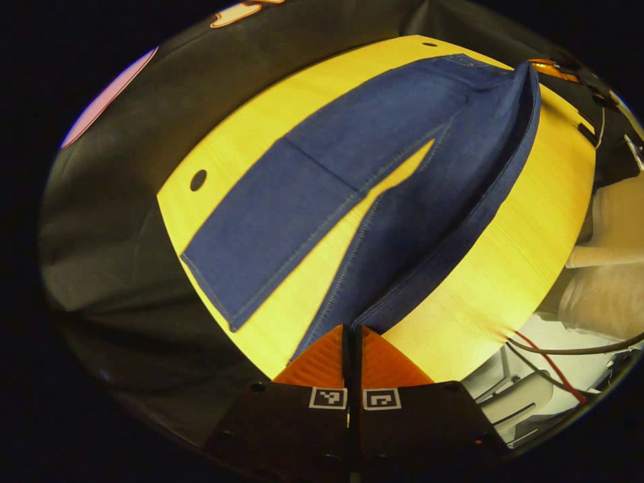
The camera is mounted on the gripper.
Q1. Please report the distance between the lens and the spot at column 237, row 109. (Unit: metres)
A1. 0.415 m.

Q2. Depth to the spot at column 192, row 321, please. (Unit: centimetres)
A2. 60.2 cm.

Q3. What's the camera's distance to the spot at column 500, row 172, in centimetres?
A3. 20.8 cm.

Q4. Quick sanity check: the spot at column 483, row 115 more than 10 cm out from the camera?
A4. Yes.

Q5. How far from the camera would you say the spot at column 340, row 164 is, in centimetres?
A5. 29.4 cm.

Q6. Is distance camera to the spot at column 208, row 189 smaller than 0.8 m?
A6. Yes.

